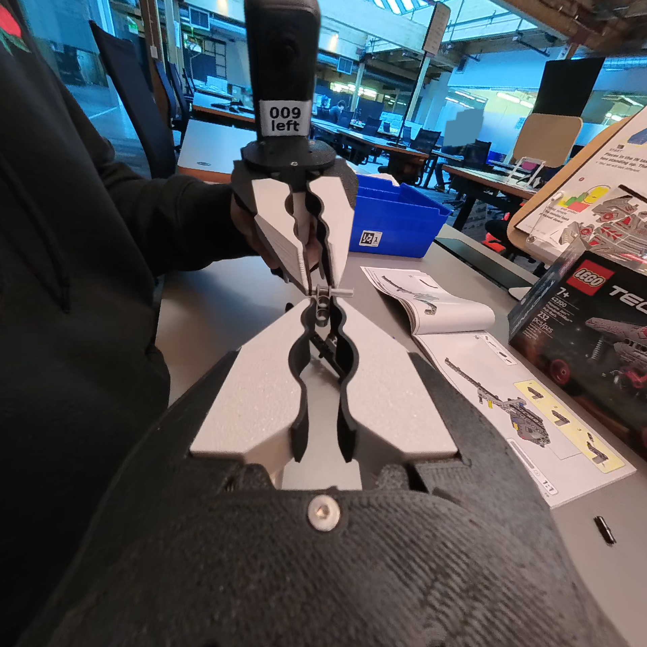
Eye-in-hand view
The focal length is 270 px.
(1) What's the camera depth reading for the small black pin @ (x=605, y=530)?
Solution: roughly 19.9 centimeters
(2) camera to the black sleeve @ (x=157, y=217) distance pls
Solution: roughly 29.4 centimeters
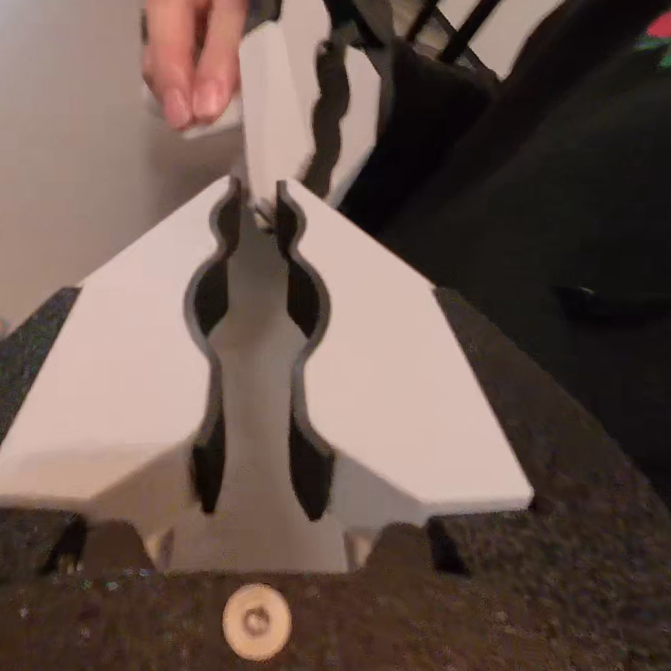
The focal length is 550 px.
(3) What's the camera depth reading for the surface at (x=451, y=91)?
Solution: roughly 35.3 centimeters
(4) camera to the surface at (x=10, y=639) distance pls
Solution: roughly 5.1 centimeters
